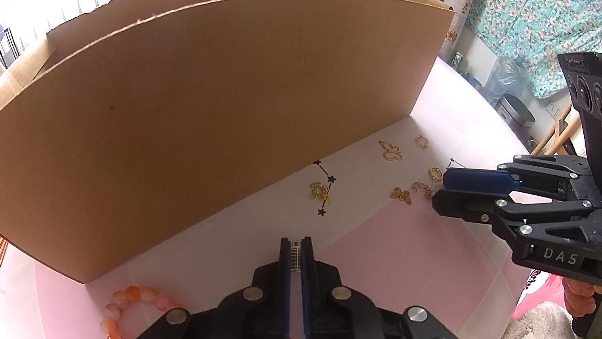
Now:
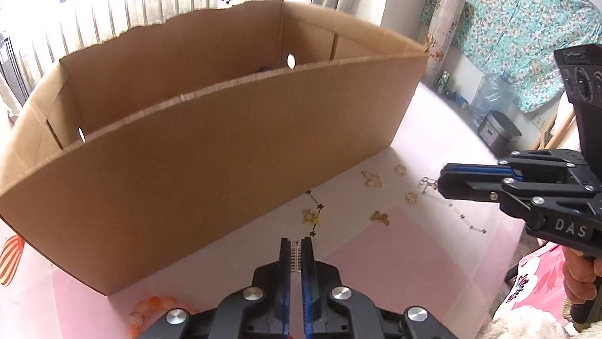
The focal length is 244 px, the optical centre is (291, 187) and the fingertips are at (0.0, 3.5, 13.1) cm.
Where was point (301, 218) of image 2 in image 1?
[308, 193]
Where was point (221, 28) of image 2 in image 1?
out of view
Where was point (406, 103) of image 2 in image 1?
[428, 66]
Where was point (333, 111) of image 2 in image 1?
[347, 58]
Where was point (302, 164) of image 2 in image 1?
[309, 126]
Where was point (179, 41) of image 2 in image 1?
[175, 3]
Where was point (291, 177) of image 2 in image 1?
[297, 142]
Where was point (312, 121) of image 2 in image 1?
[321, 68]
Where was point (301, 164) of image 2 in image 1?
[308, 125]
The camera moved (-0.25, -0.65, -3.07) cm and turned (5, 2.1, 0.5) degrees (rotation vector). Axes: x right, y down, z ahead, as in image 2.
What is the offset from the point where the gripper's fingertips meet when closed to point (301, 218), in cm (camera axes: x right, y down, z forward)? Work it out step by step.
Match in image 1: (308, 193)
Lens distortion: small
Without the rotation = (308, 193) rotated by (-5, -2.1, -0.5) degrees = (299, 214)
Shift in y = 214 - 218 = -4 px, too small to triangulate
Depth by eye ~ 18.3 cm
Right of the camera = (x - centre x) * depth / focal length = (301 - 291) * 18.3 / 244 = 0.8 cm
Down from the camera = (y - centre y) * depth / focal length = (218 - 187) * 18.3 / 244 = 2.3 cm
From the fingertips = (right, down, depth) - fingertips = (0.8, 2.3, 18.3) - (0.0, 3.5, 13.1) = (0.8, -1.2, 5.2) cm
Between the fingers? no
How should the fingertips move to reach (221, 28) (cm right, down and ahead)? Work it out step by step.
Match in image 1: out of view, so can't triangulate
Depth by eye ~ 24.1 cm
Right of the camera ~ -8.4 cm
Down from the camera ~ -19.2 cm
From the fingertips = (right, down, depth) - fingertips = (-8.4, -19.2, 24.1) - (0.0, 3.5, 13.1) = (-8.4, -22.7, 11.0) cm
Between the fingers? no
